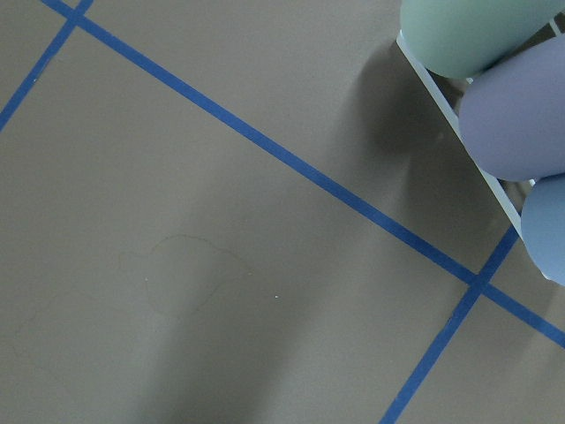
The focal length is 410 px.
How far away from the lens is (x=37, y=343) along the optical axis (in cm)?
33.0

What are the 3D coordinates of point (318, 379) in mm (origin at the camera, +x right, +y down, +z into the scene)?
(28, 130, 315)

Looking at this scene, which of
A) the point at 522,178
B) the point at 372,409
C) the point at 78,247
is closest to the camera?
the point at 522,178

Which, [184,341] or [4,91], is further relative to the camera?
[4,91]

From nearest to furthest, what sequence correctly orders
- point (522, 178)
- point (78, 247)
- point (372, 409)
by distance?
point (522, 178), point (372, 409), point (78, 247)

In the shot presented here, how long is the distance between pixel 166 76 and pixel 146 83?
17mm

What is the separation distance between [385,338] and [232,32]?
276mm

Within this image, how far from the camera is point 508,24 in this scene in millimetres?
213

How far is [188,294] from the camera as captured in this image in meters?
0.325

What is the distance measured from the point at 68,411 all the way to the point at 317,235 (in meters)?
0.244

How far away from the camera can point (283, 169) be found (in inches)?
12.89

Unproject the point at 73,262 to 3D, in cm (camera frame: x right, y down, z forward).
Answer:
(-17.1, 4.3, 33.3)

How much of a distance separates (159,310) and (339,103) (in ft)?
0.722

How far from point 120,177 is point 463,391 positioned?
0.318 metres

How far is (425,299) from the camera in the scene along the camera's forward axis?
0.314 m

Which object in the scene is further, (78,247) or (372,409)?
(78,247)

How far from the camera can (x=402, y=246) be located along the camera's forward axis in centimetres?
31.8

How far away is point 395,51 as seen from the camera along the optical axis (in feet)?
1.077

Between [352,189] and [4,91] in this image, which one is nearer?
[352,189]

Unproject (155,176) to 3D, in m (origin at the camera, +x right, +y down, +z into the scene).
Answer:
(-0.104, -0.028, 0.333)

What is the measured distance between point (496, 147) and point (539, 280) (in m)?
0.137

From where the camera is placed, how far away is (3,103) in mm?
345

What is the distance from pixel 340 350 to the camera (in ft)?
1.034
